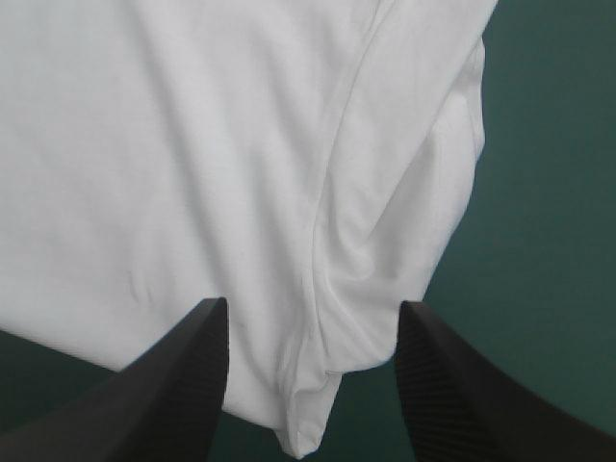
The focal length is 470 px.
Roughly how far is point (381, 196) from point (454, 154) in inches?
1.71

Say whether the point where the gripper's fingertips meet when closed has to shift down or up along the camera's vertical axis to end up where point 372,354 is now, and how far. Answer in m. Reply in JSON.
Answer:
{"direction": "down", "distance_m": 0.042}

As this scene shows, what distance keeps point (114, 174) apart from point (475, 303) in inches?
8.05

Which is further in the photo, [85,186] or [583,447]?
[85,186]

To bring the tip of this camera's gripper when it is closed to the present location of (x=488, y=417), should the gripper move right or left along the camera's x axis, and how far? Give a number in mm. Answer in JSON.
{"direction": "right", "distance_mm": 26}

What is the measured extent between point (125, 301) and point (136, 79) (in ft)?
0.402

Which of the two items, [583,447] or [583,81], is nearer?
[583,447]

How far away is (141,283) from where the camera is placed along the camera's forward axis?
25.8cm

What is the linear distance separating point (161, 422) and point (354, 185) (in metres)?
0.189

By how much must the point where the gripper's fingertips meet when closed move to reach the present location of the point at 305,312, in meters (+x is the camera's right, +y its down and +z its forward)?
(-0.002, 0.021, 0.123)

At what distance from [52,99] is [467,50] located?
22.8 cm

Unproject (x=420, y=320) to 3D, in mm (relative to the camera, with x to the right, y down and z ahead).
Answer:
(25, 25, 105)

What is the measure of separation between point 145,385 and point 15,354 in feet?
0.752

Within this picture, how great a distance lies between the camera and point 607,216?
9.39 inches

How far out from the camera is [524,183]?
0.799 ft

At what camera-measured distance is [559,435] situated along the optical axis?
66mm

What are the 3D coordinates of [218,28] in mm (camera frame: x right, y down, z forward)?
(-49, -100, 264)

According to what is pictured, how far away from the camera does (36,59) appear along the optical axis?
0.272 m

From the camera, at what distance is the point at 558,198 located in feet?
0.792

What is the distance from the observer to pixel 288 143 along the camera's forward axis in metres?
0.255

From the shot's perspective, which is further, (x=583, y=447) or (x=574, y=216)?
(x=574, y=216)

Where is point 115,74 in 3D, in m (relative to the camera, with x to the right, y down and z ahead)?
(-0.107, -0.075, 0.268)

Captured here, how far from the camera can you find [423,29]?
0.826 feet

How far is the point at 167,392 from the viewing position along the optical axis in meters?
0.077

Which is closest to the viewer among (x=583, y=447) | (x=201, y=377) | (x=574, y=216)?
(x=583, y=447)

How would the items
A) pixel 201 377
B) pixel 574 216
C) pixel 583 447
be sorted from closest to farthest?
pixel 583 447
pixel 201 377
pixel 574 216

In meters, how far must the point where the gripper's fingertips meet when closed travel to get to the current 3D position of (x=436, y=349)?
0.038
